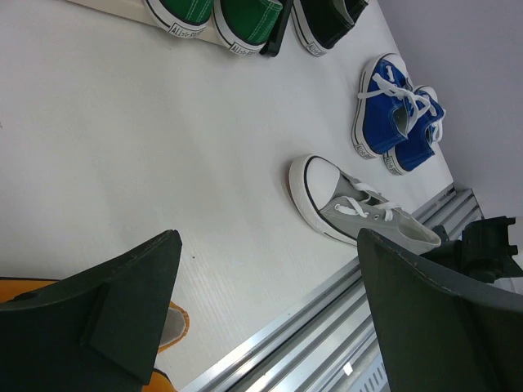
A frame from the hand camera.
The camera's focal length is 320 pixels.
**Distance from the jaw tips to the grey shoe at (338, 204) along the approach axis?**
Approx. 6.9 in

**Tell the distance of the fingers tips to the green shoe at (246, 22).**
Approx. 11.6 in

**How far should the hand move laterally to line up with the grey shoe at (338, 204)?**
Right 3.6 in

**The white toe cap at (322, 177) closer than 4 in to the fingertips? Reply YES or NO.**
NO

